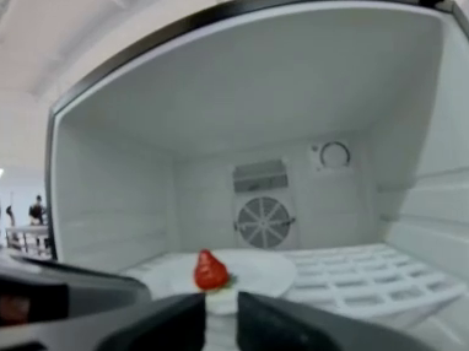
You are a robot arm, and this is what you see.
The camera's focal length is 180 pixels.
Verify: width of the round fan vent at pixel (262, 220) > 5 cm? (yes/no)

Yes

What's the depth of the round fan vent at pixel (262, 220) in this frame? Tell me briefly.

Approximately 28.0 cm.

